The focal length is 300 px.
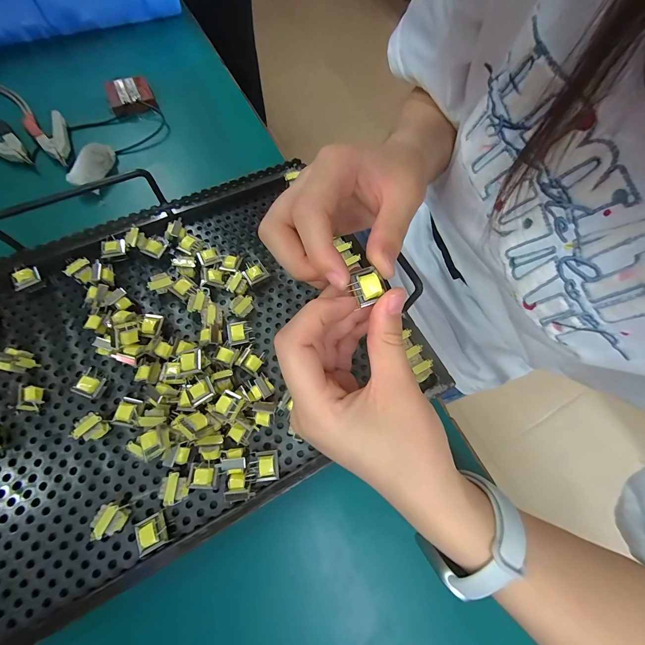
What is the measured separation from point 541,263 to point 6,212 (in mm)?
412

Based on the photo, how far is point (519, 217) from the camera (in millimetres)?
247

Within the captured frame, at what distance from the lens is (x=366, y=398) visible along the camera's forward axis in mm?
153

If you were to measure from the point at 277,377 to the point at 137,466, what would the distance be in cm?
12.1

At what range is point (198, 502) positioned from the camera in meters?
0.22

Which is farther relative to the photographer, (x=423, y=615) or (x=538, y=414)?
(x=538, y=414)

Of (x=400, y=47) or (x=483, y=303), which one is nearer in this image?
(x=400, y=47)

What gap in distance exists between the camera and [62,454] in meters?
0.22

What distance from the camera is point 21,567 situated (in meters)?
0.20

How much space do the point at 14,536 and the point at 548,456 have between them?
1168 mm

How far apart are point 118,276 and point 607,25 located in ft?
1.22

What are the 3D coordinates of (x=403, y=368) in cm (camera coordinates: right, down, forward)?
(4.2, 2.4, 15.6)

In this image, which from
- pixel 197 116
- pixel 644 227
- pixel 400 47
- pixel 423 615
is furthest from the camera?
pixel 197 116

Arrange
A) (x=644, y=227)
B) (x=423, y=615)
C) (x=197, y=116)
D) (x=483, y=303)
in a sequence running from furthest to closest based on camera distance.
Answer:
(x=197, y=116)
(x=483, y=303)
(x=423, y=615)
(x=644, y=227)

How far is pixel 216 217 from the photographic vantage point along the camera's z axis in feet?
1.02

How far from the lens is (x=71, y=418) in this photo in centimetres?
23.3

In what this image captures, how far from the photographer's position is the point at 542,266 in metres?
0.23

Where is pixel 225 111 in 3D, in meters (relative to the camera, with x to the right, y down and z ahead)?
(-0.197, -0.429, 0.613)

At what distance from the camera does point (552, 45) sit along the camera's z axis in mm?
183

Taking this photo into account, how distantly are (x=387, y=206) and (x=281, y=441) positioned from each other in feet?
0.61

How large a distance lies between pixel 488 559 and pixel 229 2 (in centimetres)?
112.8

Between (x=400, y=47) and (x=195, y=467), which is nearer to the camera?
(x=195, y=467)

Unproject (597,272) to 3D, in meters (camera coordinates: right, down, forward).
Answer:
(0.175, -0.032, 0.192)
